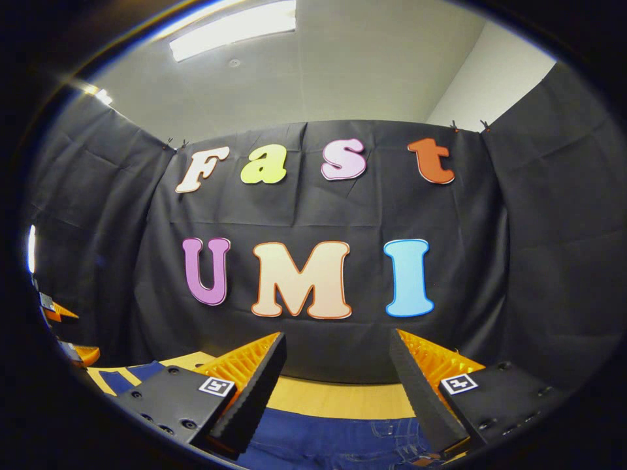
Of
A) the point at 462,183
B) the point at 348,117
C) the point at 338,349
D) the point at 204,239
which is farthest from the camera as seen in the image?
the point at 348,117

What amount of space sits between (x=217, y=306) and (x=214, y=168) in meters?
0.842

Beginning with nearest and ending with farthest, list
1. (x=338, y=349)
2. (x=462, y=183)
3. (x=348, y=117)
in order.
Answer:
(x=338, y=349), (x=462, y=183), (x=348, y=117)

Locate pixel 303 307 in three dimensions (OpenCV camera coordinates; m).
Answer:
(-0.040, 0.283, 0.684)

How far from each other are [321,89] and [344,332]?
249.5 centimetres

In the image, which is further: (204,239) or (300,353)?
(204,239)

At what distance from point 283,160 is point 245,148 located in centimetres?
32.3

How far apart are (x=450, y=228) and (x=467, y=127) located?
108.5cm

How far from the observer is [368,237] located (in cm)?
72.5

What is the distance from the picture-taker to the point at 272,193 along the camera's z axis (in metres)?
0.891

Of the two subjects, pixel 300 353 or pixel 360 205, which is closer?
pixel 300 353

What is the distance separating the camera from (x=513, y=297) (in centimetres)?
47.8

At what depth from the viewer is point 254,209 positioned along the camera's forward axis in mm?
880

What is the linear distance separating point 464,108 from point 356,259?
1605 millimetres

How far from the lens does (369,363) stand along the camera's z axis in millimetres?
570

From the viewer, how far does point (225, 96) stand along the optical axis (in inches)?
72.64

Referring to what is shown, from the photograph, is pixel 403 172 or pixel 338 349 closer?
pixel 338 349

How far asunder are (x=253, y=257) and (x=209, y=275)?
22.1cm

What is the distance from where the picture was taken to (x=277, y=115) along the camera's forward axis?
2.300 m

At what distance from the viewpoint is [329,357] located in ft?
2.013

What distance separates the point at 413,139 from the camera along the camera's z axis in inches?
33.47

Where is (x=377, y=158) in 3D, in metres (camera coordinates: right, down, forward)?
(0.277, -0.387, 0.846)

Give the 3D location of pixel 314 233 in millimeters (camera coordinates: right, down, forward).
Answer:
(3, -7, 780)
